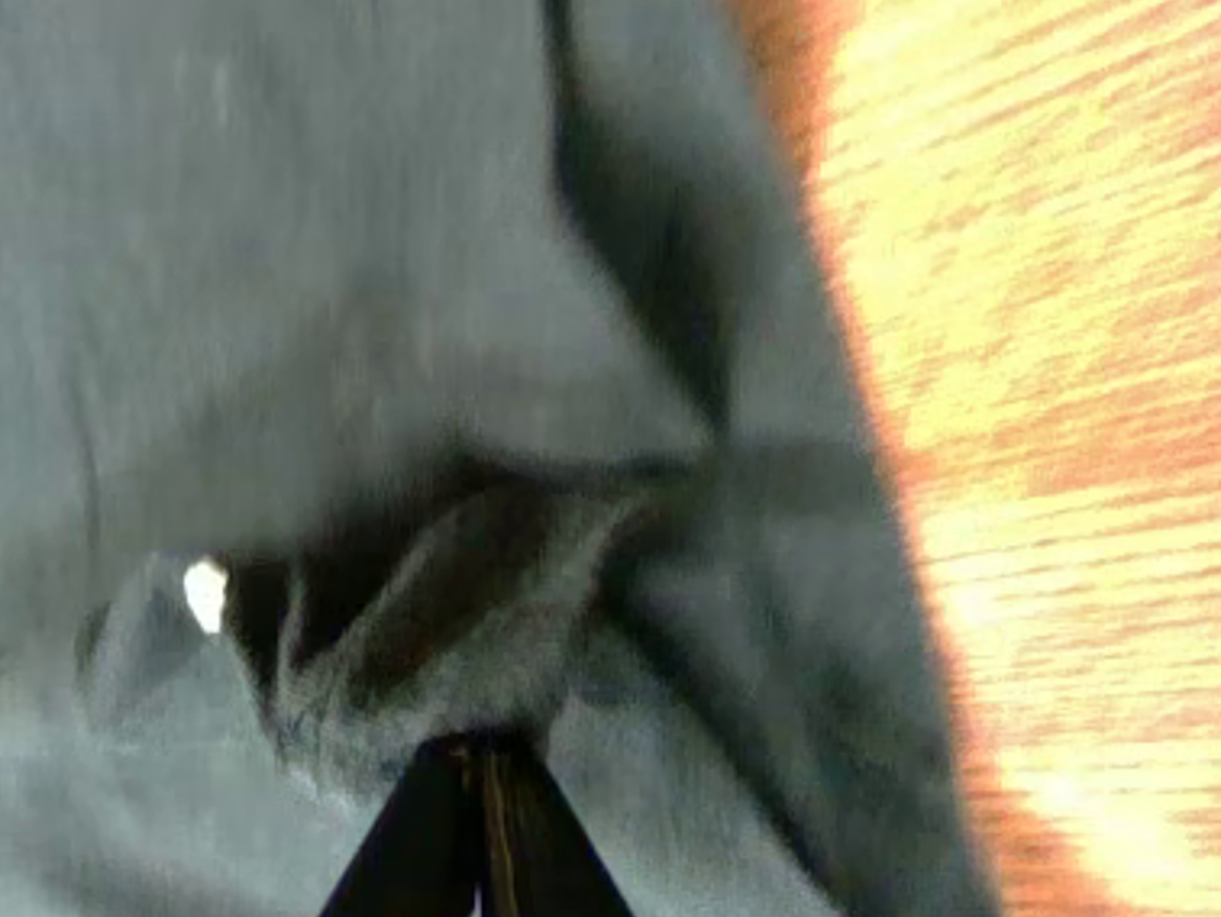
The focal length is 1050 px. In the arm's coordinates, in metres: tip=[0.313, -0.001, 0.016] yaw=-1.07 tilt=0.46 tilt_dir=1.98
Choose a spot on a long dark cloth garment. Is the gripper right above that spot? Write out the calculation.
Long dark cloth garment: at (114, 201)
Where the gripper would land: (589, 622)
Offset right in the image ≈ -0.067 m
Offset up in the image ≈ 0.041 m
Image right, in the arm's axes = (cos(yaw), sin(yaw)) = (cos(-1.07), sin(-1.07)) = (0.480, -0.877)
Image up, in the arm's axes = (-sin(yaw), cos(yaw)) = (0.877, 0.480)
Move = offset right · image right + offset up · image up = -0.067 · (0.480, -0.877) + 0.041 · (0.877, 0.480) = (0.004, 0.078) m
Goal = tip + move = (0.313, -0.001) + (0.004, 0.078) = (0.317, 0.077) m
Length of the move = √(0.004² + 0.078²) = 0.078 m
Lined up (within 0.02 m)? 0.078 ≥ 0.02, so no
